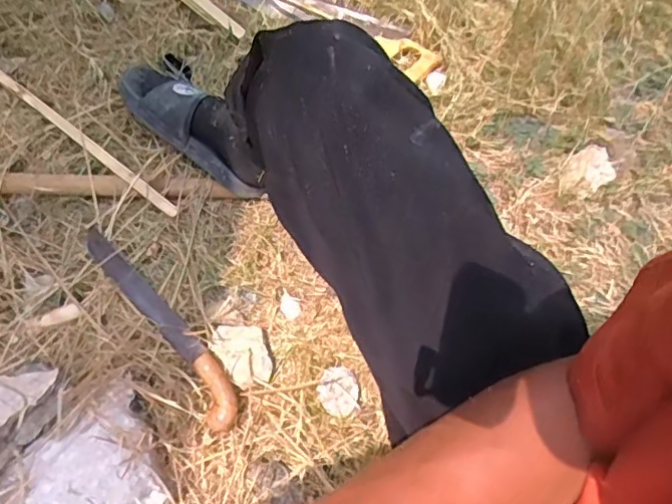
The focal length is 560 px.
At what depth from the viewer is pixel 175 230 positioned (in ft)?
2.608

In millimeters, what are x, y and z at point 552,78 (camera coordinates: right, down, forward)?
(314, -251, 810)

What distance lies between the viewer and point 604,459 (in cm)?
30.2

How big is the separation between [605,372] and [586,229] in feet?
1.921

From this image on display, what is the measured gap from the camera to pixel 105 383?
658 millimetres

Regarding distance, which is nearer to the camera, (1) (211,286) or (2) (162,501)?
(2) (162,501)

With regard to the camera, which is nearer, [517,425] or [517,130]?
[517,425]

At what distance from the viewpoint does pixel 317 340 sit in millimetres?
769

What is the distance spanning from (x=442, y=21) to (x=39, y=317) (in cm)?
76.0

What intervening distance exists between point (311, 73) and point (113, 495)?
1.643 ft

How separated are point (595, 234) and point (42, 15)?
89.1 cm

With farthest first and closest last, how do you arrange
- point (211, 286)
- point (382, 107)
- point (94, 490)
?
point (211, 286) > point (94, 490) > point (382, 107)

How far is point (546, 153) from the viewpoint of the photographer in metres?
0.858

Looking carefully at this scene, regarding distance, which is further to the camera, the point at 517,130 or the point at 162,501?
the point at 517,130

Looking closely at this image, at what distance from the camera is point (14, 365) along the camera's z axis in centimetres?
72.5

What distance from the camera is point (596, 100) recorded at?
33.37 inches

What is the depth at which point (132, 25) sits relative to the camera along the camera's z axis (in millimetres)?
900

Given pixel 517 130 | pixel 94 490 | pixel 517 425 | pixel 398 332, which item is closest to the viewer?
pixel 517 425

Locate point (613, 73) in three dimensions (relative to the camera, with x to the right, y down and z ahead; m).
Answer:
(0.428, -0.275, 0.861)

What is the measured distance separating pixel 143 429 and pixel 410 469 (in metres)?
0.438

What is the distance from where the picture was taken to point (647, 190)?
0.839 meters

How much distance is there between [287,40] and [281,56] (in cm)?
1.1

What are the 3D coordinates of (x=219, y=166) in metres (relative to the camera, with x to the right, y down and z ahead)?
(-0.169, -0.124, 0.805)
